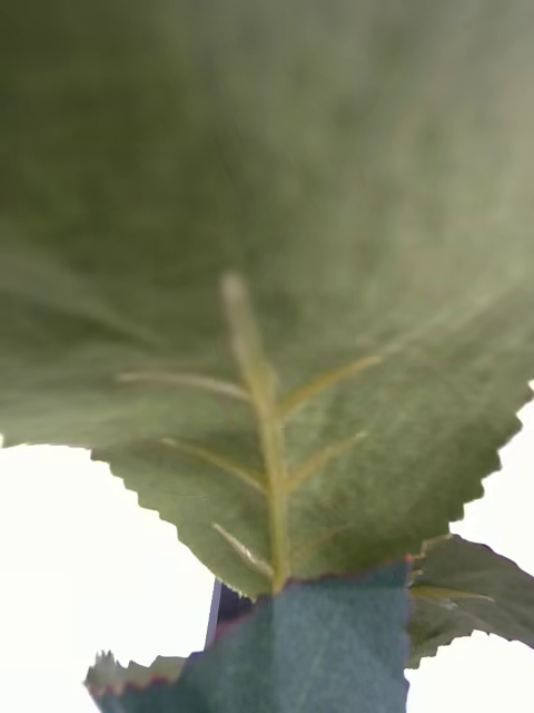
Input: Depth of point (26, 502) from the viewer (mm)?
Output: 226 millimetres
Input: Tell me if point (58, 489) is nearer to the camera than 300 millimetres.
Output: yep
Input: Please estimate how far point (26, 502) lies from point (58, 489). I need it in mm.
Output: 17 millimetres
